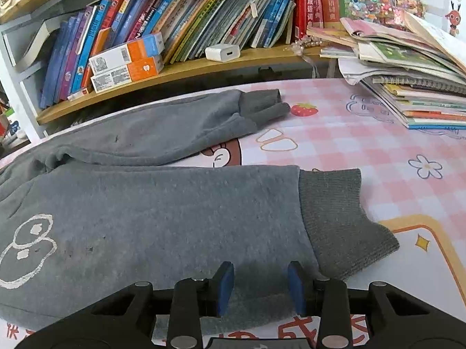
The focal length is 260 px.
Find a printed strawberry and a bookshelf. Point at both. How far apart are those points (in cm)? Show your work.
Printed strawberry: pixel (304, 109), depth ≈ 32.9 cm
Bookshelf: pixel (171, 70), depth ≈ 41.5 cm
Offset across the image ≈ 25.7 cm
Depth offset = 41.5 - 32.9 = 8.6 cm
Straight-line distance = √(offset across the image² + depth offset²) = √(25.7² + 8.6²) = 27.1 cm
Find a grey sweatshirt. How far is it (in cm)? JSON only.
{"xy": [157, 218], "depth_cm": 18.7}
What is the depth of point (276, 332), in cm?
13.4
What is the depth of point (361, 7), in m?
0.346
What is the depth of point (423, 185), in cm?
21.6
